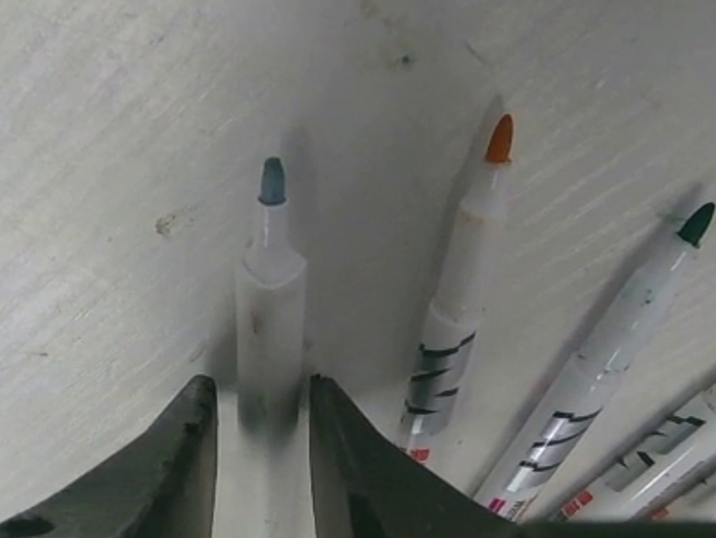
Is the fingertip distance to the pen @ (586, 384) shorter than 3 centimetres? Yes or no? Answer: No.
